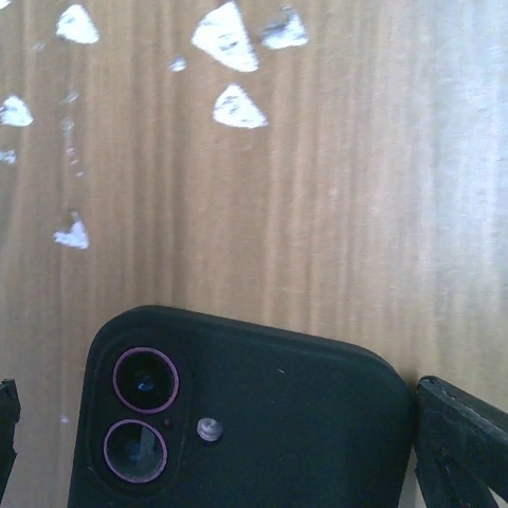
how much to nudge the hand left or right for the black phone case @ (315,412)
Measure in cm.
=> right 2.4
